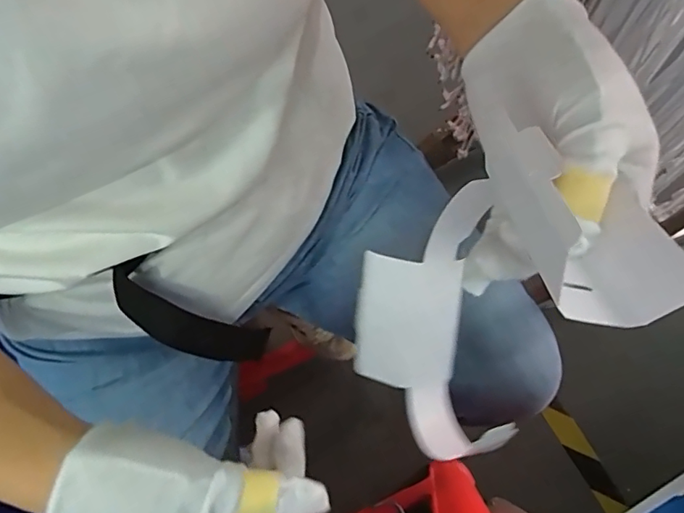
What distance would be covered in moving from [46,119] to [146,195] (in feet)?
0.259

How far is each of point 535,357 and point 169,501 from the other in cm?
36.6

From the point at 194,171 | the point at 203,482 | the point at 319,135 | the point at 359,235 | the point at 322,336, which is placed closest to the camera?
the point at 203,482

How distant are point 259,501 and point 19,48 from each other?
0.194 m

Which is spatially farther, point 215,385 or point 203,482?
point 215,385

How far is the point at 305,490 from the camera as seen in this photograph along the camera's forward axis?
231 mm

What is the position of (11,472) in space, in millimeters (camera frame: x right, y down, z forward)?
(-150, 98, 236)

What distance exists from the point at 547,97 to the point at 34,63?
18.0 centimetres

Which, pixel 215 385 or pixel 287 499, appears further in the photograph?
pixel 215 385

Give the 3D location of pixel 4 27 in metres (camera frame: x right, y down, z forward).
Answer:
(-0.096, -0.066, 0.149)

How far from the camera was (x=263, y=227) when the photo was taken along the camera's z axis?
0.314 meters

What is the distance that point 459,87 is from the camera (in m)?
0.879

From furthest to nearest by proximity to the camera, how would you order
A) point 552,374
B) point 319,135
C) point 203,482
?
point 552,374
point 319,135
point 203,482

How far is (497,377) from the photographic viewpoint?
463 millimetres

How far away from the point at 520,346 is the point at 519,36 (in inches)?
12.62

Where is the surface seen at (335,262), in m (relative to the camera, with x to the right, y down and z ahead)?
(-0.005, 0.005, 0.423)

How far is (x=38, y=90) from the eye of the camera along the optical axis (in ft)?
0.535

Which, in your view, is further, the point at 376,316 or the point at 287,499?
the point at 376,316

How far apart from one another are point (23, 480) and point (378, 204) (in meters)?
0.294

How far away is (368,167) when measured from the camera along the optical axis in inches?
16.30

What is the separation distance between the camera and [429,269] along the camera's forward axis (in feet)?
0.935

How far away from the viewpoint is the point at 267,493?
0.746ft

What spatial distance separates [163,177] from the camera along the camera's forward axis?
248mm
